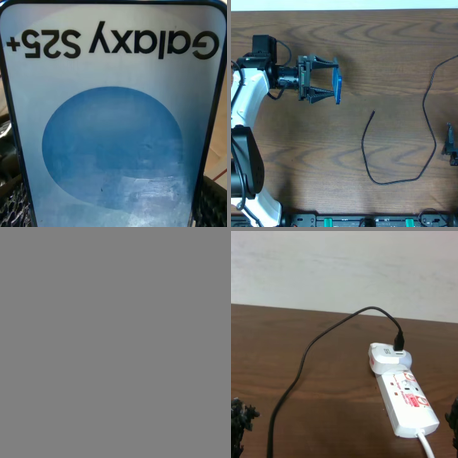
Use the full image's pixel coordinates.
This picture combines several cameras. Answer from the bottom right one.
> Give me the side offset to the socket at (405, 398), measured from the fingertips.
Around 93 millimeters to the right.
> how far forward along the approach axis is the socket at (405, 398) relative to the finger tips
Something like 175 millimeters.
